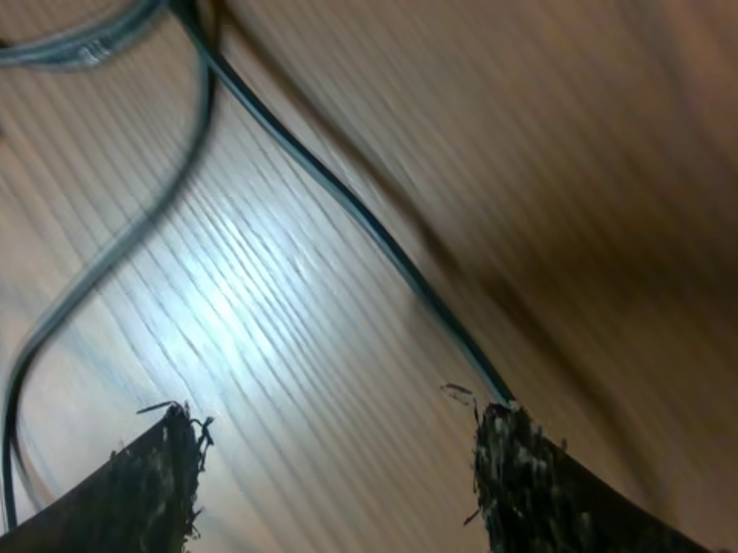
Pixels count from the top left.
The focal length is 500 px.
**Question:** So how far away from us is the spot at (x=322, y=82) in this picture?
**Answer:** It's 13.9cm away.

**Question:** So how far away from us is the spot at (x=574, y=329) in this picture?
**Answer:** It's 13.9cm away.

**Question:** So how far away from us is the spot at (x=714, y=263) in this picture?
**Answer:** It's 12.9cm away.

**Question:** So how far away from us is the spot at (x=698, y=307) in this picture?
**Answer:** It's 13.2cm away.

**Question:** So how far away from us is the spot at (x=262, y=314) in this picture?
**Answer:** It's 15.8cm away.

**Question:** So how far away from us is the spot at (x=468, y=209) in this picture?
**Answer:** It's 13.8cm away.

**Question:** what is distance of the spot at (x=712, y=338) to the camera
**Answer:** It's roughly 13.3cm from the lens.

